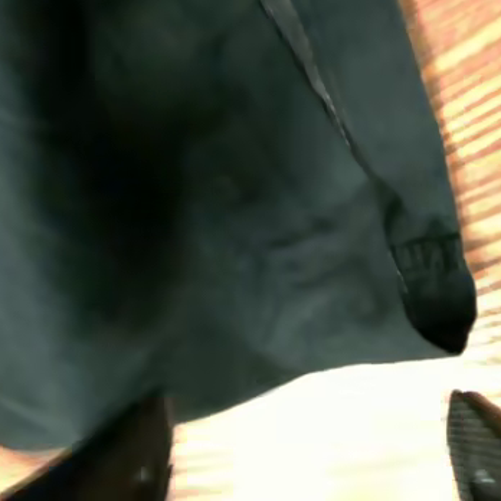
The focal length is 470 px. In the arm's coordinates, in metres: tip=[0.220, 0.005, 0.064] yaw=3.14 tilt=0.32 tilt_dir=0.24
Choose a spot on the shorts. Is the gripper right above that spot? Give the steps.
Shorts: at (432, 307)
Spot straight below the gripper: (392, 238)
Offset right in the picture ≈ 0.016 m
Offset up in the picture ≈ -0.025 m
Picture right, in the arm's axes = (cos(yaw), sin(yaw)) = (cos(3.14), sin(3.14)) = (-1.000, 0.002)
Picture up, in the arm's axes = (-sin(yaw), cos(yaw)) = (-0.002, -1.000)
Move = offset right × picture right + offset up × picture up = 0.016 × (-1.000, 0.002) + (-0.025) × (-0.002, -1.000) = (-0.016, 0.025) m
New position = tip + move = (0.220, 0.005) + (-0.016, 0.025) = (0.204, 0.030) m
Length of the move = √((-0.016)² + 0.025²) = 0.030 m
Lined up (within 0.02 m)? 0.030 ≥ 0.02, so no
